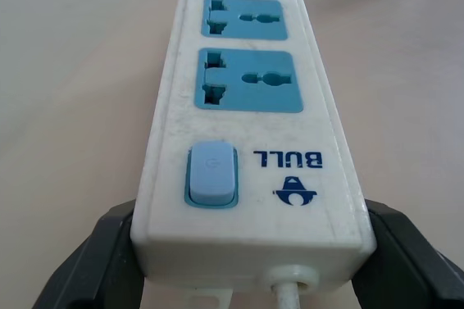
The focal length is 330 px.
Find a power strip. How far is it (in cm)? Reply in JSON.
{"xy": [249, 202], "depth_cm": 7.7}
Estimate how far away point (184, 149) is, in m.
0.088
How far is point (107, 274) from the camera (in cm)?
6.3
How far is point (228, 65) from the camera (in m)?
0.112
